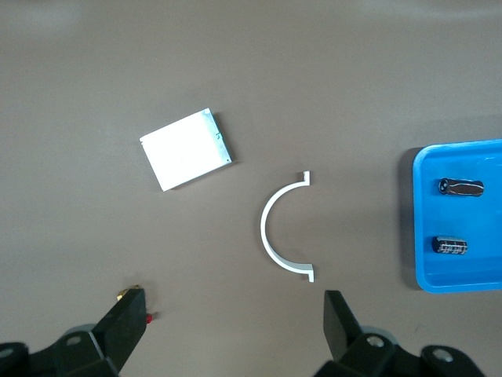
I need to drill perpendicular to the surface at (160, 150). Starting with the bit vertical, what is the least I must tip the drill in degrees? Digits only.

1

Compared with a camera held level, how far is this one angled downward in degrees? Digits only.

85

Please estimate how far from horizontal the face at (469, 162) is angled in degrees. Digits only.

2

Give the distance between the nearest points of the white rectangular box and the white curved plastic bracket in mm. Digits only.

93

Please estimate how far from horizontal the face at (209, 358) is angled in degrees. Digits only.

0

